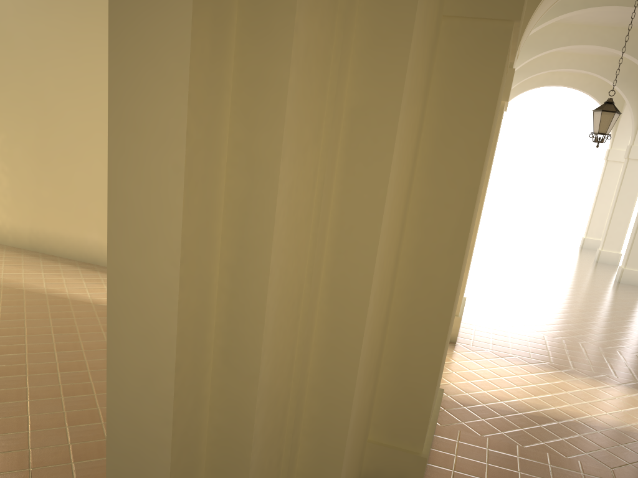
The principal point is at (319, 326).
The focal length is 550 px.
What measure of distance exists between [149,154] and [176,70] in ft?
1.06

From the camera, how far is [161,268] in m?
2.25

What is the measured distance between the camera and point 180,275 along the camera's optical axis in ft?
7.37

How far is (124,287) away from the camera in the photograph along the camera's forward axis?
7.66ft

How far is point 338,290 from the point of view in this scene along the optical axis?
3223 mm

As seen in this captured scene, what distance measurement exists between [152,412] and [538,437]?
4.70 meters

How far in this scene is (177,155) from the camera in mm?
2098

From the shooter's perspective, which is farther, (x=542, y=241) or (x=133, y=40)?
(x=542, y=241)

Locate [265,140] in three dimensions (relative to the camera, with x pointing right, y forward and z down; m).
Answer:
(-0.23, 2.34, -0.80)

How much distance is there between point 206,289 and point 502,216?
33024 mm

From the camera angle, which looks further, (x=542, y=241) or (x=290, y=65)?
(x=542, y=241)

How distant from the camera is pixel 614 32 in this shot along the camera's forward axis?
14418 millimetres

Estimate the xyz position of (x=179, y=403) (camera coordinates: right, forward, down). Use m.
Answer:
(-0.63, 2.47, 0.35)

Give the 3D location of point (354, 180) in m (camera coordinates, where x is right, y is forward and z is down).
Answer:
(0.20, 3.03, -0.81)

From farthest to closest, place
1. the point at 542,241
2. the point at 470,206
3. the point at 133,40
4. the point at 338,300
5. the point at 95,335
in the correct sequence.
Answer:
the point at 542,241 → the point at 95,335 → the point at 470,206 → the point at 338,300 → the point at 133,40

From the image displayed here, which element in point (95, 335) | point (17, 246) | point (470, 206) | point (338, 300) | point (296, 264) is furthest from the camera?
point (17, 246)

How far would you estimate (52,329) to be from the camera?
7.04 meters

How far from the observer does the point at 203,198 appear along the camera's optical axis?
2.29 meters

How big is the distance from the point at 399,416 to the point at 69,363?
3883mm

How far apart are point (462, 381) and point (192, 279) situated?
5.46 meters

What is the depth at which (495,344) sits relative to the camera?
882cm

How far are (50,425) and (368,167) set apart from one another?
374 cm

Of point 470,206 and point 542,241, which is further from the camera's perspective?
point 542,241
